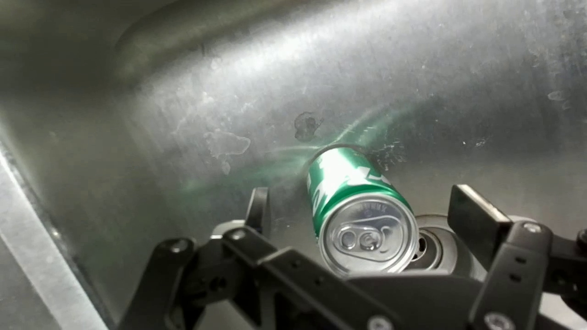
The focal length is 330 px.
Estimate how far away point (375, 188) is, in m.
0.177
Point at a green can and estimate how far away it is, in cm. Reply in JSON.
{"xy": [360, 206], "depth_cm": 17.6}
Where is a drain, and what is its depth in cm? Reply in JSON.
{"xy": [430, 250], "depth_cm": 34.0}
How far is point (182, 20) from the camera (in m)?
0.240
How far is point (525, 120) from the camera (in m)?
0.267
